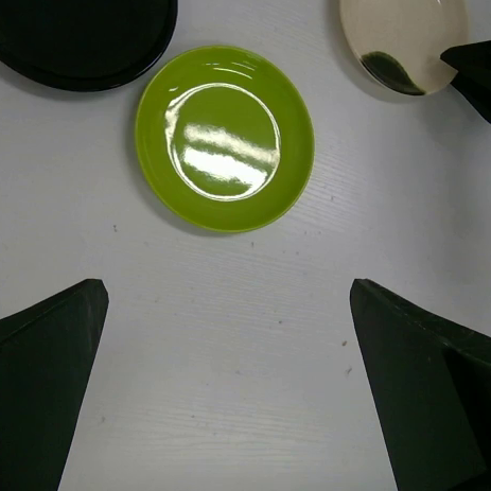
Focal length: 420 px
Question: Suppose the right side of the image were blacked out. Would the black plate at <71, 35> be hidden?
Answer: No

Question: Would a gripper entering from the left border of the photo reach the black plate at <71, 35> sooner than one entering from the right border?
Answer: Yes

